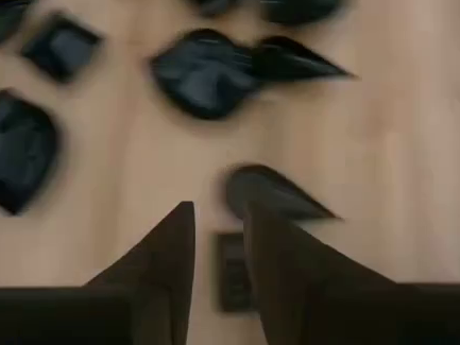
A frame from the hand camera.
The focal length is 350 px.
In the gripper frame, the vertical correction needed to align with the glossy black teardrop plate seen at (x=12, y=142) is 1.3 in down.
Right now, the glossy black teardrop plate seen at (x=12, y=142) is 9.1 in from the gripper tips.
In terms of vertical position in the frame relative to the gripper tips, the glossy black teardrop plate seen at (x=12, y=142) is further up.
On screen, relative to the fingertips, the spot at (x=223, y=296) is lower.
